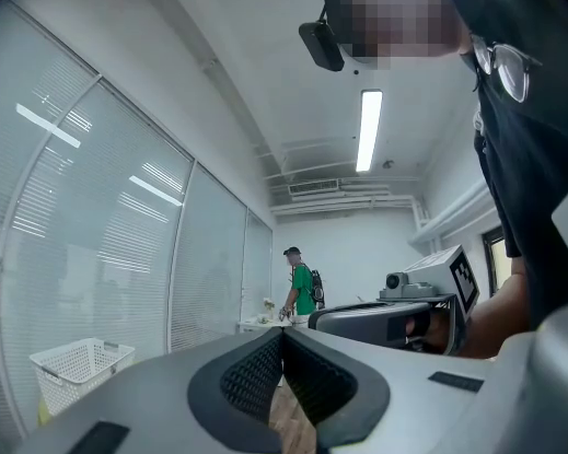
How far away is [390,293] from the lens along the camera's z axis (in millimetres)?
172

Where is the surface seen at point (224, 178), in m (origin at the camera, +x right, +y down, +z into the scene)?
(-0.721, -0.603, 1.949)

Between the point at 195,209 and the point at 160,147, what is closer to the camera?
the point at 160,147

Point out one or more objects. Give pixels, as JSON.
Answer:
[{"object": "white basket", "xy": [78, 369]}]

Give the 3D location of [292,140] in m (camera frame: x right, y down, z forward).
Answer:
(0.144, -1.408, 2.558)

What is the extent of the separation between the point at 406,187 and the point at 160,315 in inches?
157.80

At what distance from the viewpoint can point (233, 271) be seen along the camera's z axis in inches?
73.68

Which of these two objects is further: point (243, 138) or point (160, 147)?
point (243, 138)

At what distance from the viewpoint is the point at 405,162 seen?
2.493 metres

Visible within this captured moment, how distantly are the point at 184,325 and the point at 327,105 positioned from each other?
9.710 feet

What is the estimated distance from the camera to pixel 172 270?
1.108 metres

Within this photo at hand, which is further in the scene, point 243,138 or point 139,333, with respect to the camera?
point 243,138

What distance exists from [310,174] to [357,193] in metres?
0.962

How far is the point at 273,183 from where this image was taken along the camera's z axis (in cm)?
348.8

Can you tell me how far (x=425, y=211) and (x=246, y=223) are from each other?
3090 mm

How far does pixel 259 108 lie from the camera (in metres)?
2.019

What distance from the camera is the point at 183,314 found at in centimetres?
110.9

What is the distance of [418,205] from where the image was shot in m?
2.502
